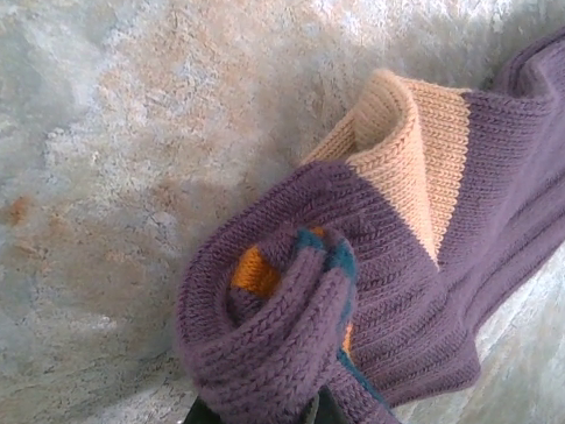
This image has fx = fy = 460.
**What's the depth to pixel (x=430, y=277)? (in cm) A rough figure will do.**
The camera is 11 cm from pixel (x=430, y=277).

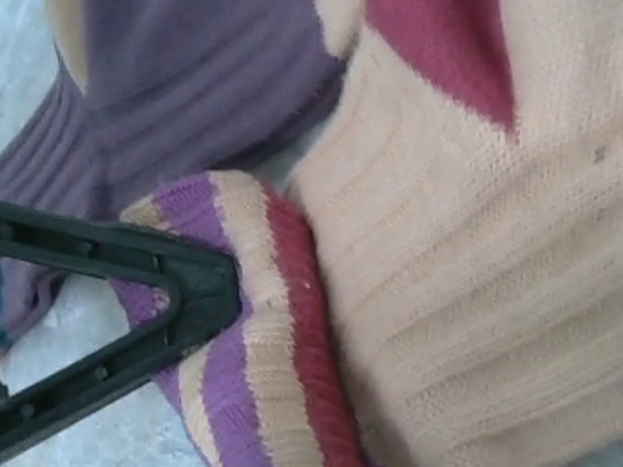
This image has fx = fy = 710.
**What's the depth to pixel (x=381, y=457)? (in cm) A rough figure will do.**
The camera is 12 cm from pixel (x=381, y=457).

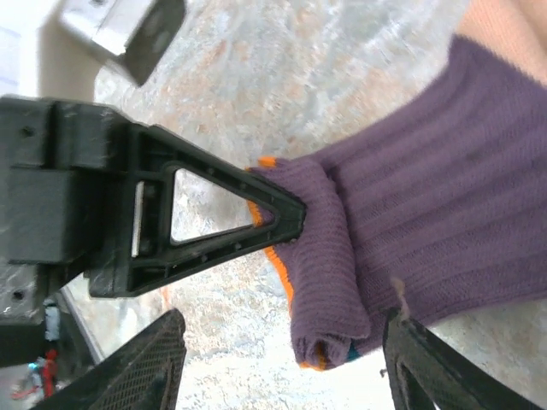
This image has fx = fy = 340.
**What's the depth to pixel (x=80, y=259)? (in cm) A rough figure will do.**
The camera is 12 cm from pixel (x=80, y=259).

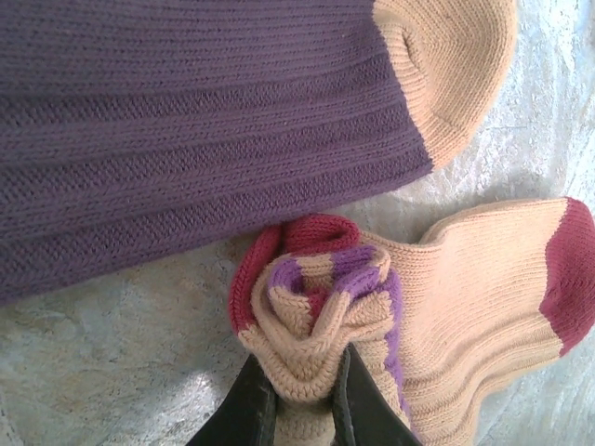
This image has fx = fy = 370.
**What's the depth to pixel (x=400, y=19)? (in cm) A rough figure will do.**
The camera is 10 cm from pixel (x=400, y=19).

